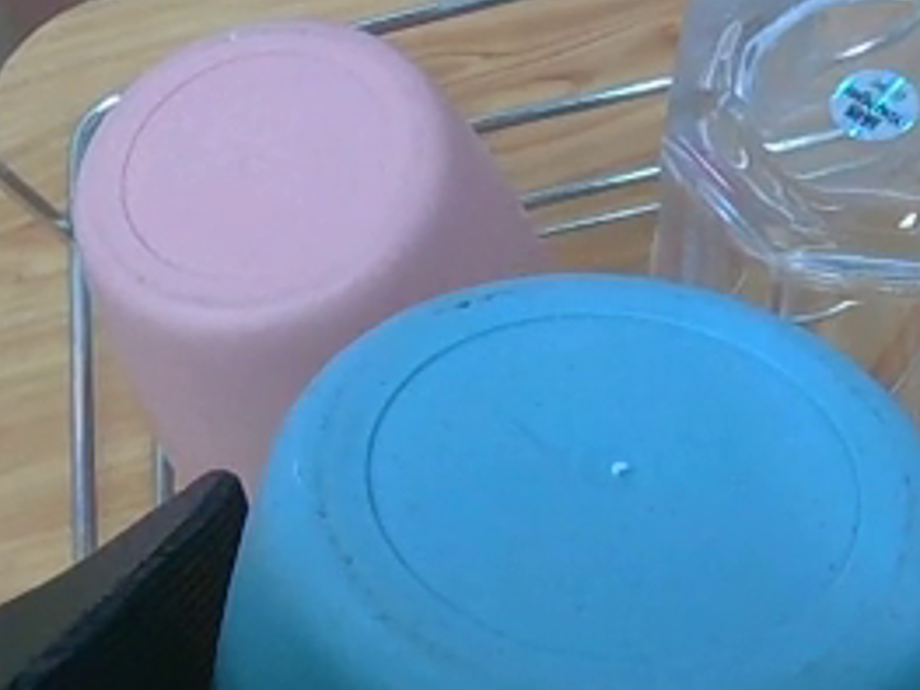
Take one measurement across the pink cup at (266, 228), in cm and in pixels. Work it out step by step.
Real span ~ 5.7 cm
Edge pixels: (108, 349), (439, 96)
Span in pixels = sqrt((439 - 108)**2 + (349 - 96)**2) = 417 px
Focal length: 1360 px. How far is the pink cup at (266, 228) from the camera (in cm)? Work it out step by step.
Depth = focal length * real span / span in pixels = 1360 * 5.7 / 417 = 18.6 cm
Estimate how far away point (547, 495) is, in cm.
10.2
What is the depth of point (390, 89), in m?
0.182
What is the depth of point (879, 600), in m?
0.097
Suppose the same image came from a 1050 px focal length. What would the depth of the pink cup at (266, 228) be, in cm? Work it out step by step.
Depth = focal length * real span / span in pixels = 1050 * 5.7 / 417 = 14.4 cm
